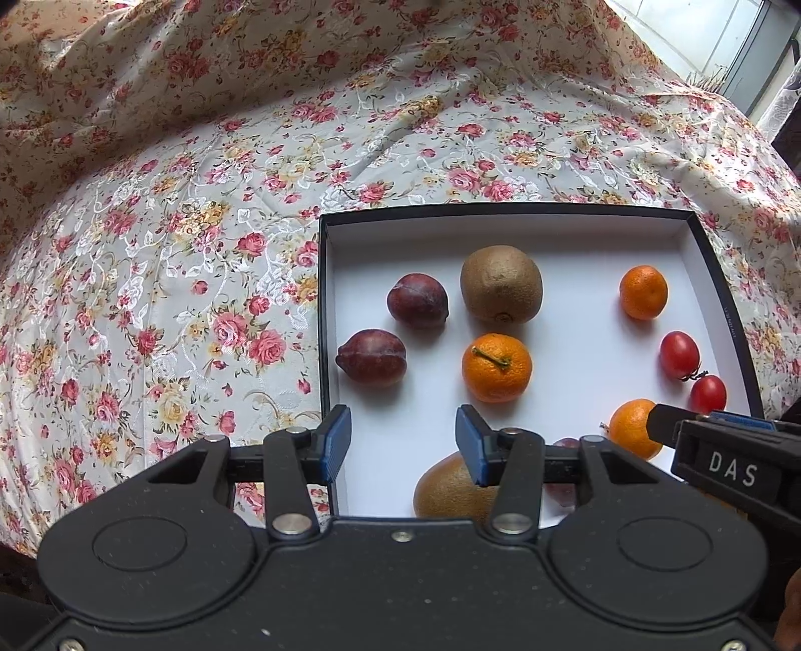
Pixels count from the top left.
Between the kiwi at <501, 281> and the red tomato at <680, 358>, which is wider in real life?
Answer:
The kiwi
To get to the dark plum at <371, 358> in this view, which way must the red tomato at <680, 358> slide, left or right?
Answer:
Left
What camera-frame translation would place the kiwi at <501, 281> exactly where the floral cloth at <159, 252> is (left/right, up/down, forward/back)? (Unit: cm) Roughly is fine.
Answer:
Left 28 cm, up 4 cm, forward 6 cm
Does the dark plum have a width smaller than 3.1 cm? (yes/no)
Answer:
No
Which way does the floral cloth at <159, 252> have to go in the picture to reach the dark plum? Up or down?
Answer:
Down
